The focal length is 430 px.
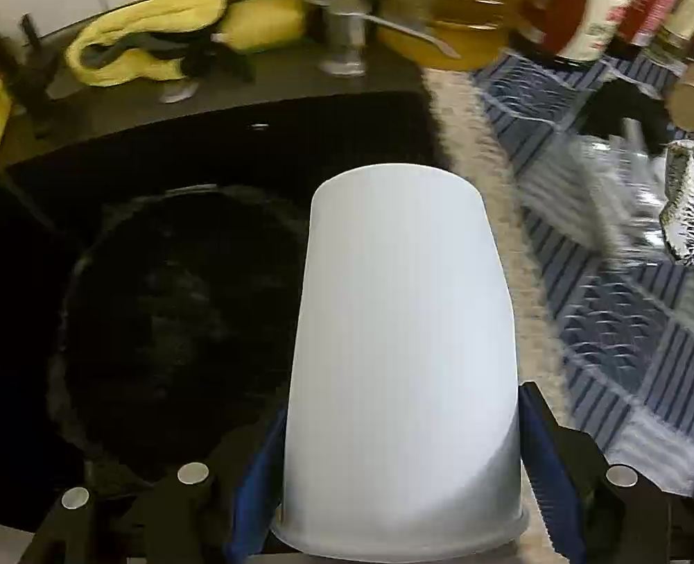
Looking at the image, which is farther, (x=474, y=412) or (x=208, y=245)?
(x=208, y=245)

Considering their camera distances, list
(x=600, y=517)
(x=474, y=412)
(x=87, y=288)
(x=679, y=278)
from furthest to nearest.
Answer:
(x=87, y=288), (x=679, y=278), (x=474, y=412), (x=600, y=517)

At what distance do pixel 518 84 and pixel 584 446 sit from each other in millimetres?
321

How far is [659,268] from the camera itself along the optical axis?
246mm

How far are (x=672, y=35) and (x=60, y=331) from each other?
2.121 ft

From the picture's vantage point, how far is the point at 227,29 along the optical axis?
30.6cm

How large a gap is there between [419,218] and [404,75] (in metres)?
0.26

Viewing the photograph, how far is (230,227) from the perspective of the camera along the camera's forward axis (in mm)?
338

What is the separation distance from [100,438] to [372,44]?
0.38 meters

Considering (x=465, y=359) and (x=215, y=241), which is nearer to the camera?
(x=465, y=359)

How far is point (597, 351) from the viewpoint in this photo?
0.742ft

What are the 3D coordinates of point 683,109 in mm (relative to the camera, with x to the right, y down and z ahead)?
(307, -166, 285)

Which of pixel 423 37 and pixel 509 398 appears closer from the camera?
pixel 509 398

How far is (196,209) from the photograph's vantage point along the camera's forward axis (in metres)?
0.34

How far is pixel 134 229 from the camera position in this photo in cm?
33.6

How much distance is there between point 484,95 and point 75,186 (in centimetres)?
37.5

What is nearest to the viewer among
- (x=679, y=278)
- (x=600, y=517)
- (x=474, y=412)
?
(x=600, y=517)

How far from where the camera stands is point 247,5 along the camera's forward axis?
0.31 meters

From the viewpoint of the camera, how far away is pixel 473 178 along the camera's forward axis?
270 millimetres

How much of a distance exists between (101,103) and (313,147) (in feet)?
0.67

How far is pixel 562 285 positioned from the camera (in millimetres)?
242

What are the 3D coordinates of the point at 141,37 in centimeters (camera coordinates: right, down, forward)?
(-18.4, -20.4, 29.2)

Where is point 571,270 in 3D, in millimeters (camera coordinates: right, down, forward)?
(142, -8, 246)
